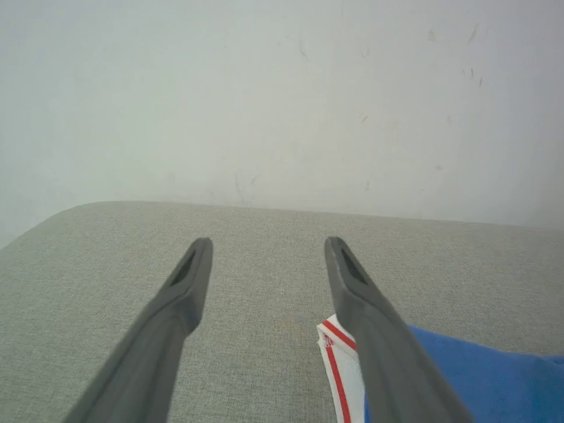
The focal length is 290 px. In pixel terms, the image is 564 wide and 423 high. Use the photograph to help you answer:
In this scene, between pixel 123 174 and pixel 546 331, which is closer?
pixel 546 331

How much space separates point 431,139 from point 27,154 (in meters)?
0.847

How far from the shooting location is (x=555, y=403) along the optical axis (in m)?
0.170

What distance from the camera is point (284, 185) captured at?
0.617 m

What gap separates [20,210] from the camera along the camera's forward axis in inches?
27.08

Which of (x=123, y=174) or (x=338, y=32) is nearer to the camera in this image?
(x=338, y=32)

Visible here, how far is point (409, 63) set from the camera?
46.9 centimetres

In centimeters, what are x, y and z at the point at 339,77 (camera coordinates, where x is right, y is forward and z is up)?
(9.9, 49.2, 23.2)

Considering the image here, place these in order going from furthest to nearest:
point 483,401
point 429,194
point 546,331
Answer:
1. point 429,194
2. point 546,331
3. point 483,401

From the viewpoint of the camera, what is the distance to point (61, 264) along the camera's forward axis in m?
0.321

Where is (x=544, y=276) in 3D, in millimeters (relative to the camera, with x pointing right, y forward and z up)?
(290, 313, -72)

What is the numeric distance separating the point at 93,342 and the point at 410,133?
0.554m

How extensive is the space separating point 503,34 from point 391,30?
0.575ft

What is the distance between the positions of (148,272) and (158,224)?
11.3 cm

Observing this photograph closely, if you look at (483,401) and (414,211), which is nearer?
(483,401)

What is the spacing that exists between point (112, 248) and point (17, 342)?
13.5 cm

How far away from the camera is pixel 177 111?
0.551 metres

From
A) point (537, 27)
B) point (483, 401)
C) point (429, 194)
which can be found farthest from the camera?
point (429, 194)

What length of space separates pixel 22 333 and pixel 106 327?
0.073 m

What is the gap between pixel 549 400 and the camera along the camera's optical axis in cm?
17.2

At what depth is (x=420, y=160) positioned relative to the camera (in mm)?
557

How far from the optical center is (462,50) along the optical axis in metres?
0.450

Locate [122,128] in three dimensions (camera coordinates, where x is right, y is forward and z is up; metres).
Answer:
(-0.324, 0.574, 0.169)
